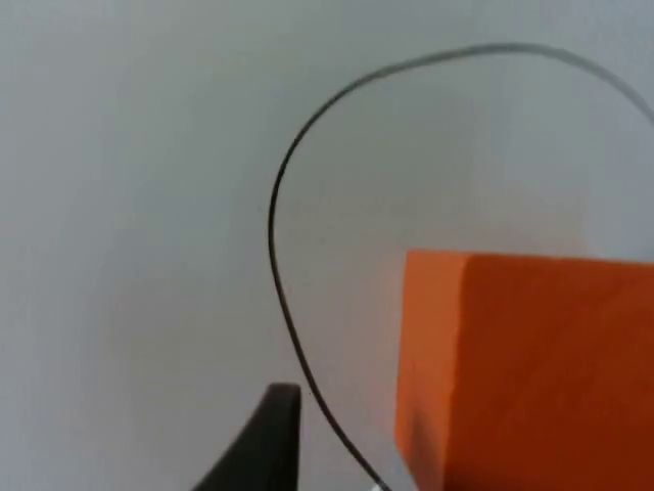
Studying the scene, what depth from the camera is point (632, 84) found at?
6.82 inches

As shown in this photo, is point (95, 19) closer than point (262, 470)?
No

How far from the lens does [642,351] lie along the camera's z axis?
4.72 inches

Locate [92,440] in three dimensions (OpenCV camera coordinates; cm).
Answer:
(-6.4, 4.9, 17.3)

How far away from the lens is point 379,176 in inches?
6.78

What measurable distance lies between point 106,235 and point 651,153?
152 mm

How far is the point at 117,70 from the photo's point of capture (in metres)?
0.169

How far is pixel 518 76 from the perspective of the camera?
172 millimetres

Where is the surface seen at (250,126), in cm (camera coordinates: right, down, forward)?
(-2.0, -3.8, 17.1)

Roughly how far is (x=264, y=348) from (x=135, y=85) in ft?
0.261

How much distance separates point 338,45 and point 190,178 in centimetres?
5.4

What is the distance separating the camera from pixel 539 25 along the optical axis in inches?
6.75

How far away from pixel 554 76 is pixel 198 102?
0.097 m

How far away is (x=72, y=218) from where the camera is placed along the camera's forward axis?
0.559ft

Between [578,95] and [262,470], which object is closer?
[262,470]

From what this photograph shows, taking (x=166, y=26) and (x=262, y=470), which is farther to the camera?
(x=166, y=26)

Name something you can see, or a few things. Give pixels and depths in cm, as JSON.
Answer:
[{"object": "orange cube", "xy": [530, 369], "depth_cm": 11.9}]

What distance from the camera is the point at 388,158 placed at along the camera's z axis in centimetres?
17.2
